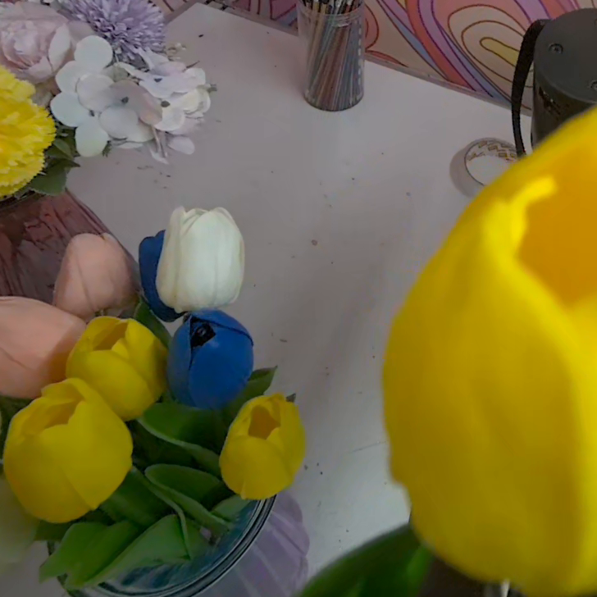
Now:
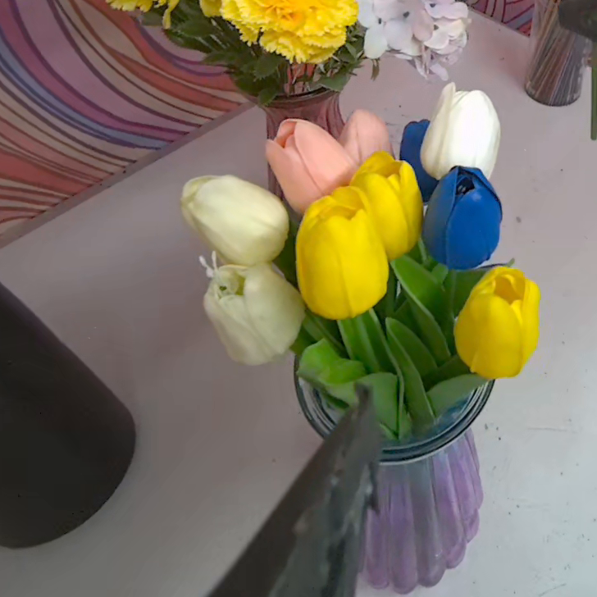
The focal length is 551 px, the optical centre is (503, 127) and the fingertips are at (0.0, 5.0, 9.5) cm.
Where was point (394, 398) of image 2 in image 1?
[175, 532]
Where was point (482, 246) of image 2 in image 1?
[234, 379]
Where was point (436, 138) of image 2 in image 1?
[170, 271]
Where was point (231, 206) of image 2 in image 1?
out of view
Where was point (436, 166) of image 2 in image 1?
[175, 299]
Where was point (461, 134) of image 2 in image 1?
[196, 266]
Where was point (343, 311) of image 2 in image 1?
[79, 511]
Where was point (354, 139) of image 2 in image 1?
[76, 275]
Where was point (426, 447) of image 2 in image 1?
[215, 569]
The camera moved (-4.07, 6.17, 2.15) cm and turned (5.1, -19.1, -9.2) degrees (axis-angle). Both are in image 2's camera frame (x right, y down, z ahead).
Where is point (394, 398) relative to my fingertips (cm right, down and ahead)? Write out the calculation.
Match in image 1: (175, 532)
Lens distortion: small
Corrected for the turn = (175, 532) rotated by (-5.1, 19.1, 9.2) degrees = (320, 505)
Parallax in y = 505 - 398 = 107 px
Pixels from centre = 505 - 127 = 378 px
Depth = (focal length · move down - pixels from centre · move ahead) / parallax = (551 · 6.17 - 378 · 2.15) / 107 = (3399.67 - 812.7) / 107 = 2586.97 / 107 = 24.2 cm
Right of the camera ≈ -4.8 cm
Down from the camera ≈ 11.2 cm
Offset = (right, down, depth) - fingertips = (-4.8, 11.2, 24.2) - (0.0, 5.0, 9.5) = (-4.8, 6.2, 14.7) cm
Would the fingertips close on that exact spot? no
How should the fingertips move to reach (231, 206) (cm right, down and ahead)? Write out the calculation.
Match in image 1: out of view, so can't triangulate
Estimated depth ≈ 22.1 cm
Right of the camera ≈ -10.9 cm
Down from the camera ≈ 3.0 cm
Offset = (right, down, depth) - fingertips = (-10.9, 3.0, 22.1) - (0.0, 5.0, 9.5) = (-10.9, -2.0, 12.6) cm
Would the fingertips close on that exact spot? no
